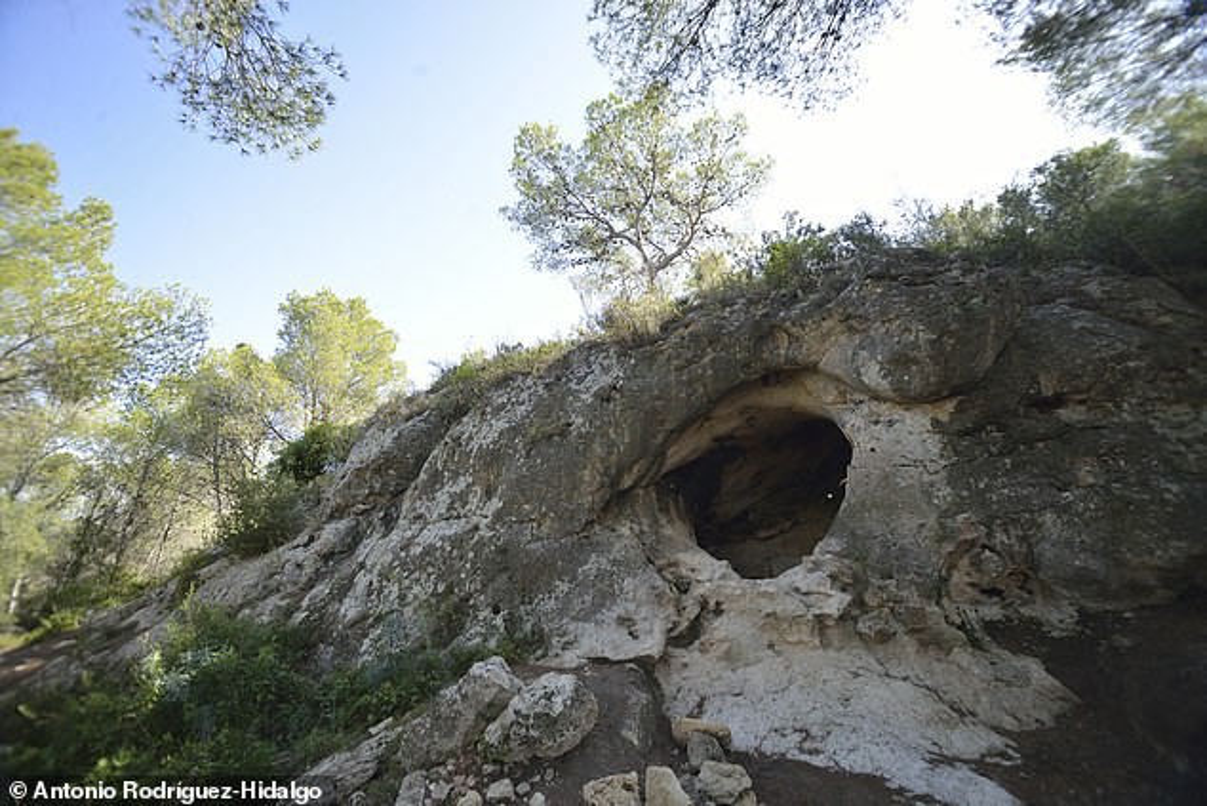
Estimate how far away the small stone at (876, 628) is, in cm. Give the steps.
Endpoints: (855, 629), (897, 629)
Physical size ~ 38.7 cm
Size in the image = 897 - 855 = 42 px
Focal length ~ 530 px
Depth = focal length * physical size / size in the image = 530 * 38.7 / 42 = 488.4 cm
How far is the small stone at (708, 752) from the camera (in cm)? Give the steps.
Endpoints: (685, 753), (725, 753)
Physical size ~ 30.6 cm
Size in the image = 725 - 685 = 40 px
Depth = focal length * physical size / size in the image = 530 * 30.6 / 40 = 405.4 cm
